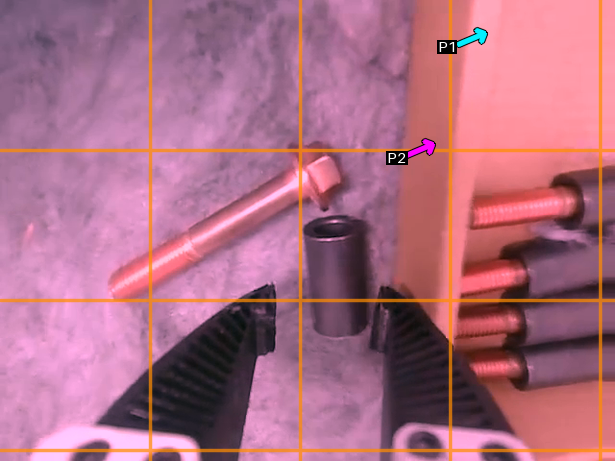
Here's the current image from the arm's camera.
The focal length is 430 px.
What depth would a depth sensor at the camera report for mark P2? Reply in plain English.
Mark P2 sits 10.1cm from the camera.
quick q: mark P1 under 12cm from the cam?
yes
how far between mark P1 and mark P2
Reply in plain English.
The direct distance between mark P1 and mark P2 works out to 2.6cm.
